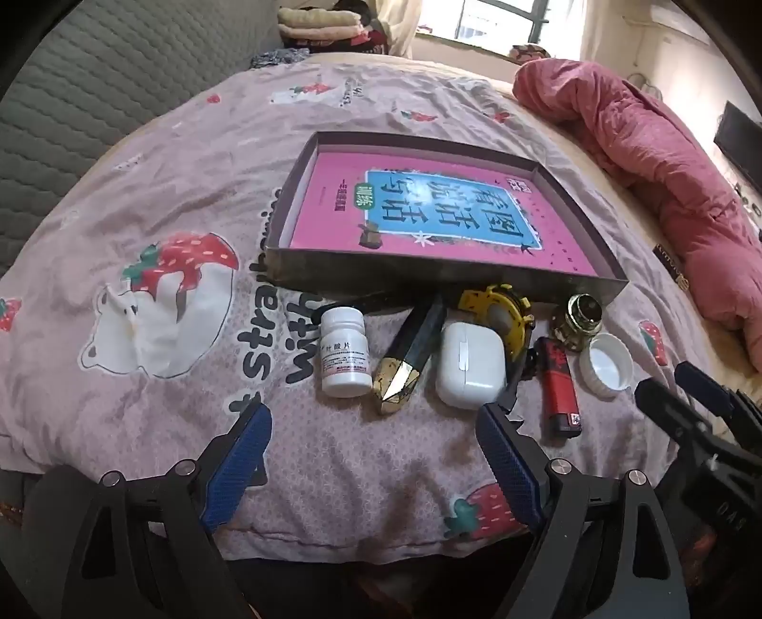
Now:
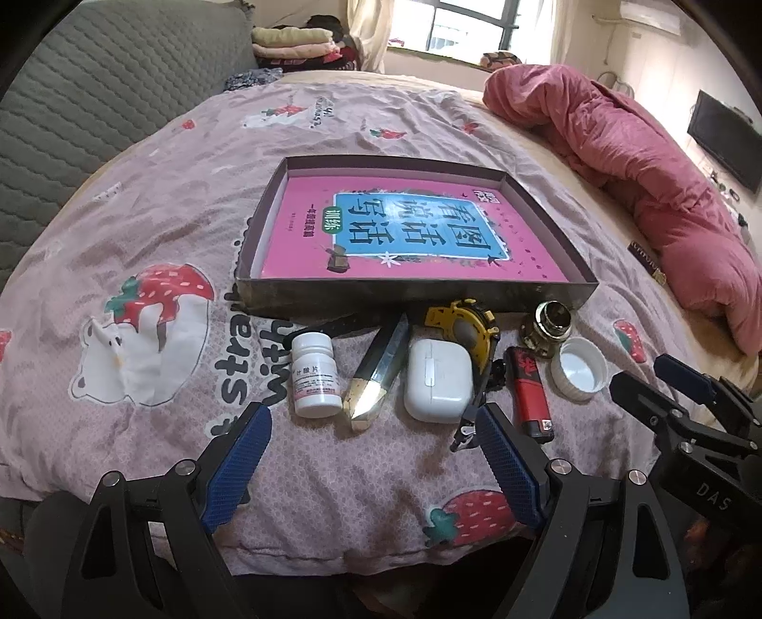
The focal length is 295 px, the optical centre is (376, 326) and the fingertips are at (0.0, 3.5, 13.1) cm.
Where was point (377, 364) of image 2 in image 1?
[410, 345]
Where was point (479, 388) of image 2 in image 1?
[513, 376]
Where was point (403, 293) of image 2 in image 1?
[437, 273]
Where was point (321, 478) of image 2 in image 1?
[345, 462]
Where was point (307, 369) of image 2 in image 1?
[338, 345]
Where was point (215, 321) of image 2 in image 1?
[240, 291]
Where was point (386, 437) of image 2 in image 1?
[415, 421]
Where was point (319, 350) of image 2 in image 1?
[351, 326]
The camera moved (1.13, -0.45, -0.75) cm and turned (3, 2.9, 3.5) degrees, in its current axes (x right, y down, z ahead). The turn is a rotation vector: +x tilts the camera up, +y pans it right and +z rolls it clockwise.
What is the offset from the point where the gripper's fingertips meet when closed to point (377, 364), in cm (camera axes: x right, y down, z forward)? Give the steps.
In image 1: (410, 345)
Lens distortion: small
Corrected for the turn = (410, 345) rotated by (-3, -2.9, -3.5) degrees = (397, 359)
Disparity in x = 397 - 377 = 20 px
Pixels from centre = 397 - 376 = 21 px
Depth = (focal length * move right - pixels from centre * move ahead) / disparity = (295 * 1.13 - 21 * (-0.75)) / 20 = (333.35 - (-15.75)) / 20 = 349.1 / 20 = 17.5 cm
Right of the camera = (x - centre x) * depth / focal length = (377 - 376) * 17.5 / 295 = 0.1 cm
Down from the camera = (y - centre y) * depth / focal length = (364 - 326) * 17.5 / 295 = 2.3 cm
From the fingertips = (right, down, depth) - fingertips = (0.1, 2.3, 17.5) - (0.0, 3.5, 13.1) = (0.1, -1.2, 4.4) cm
Between the fingers? no
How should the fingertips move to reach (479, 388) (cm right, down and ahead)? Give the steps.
In image 1: (513, 376)
Lens distortion: too large to triangulate
Depth ≈ 16.7 cm
Right of the camera ≈ 6.2 cm
Down from the camera ≈ 3.7 cm
From the fingertips = (right, down, depth) - fingertips = (6.2, 3.7, 16.7) - (0.0, 3.5, 13.1) = (6.2, 0.2, 3.6) cm
Between the fingers? no
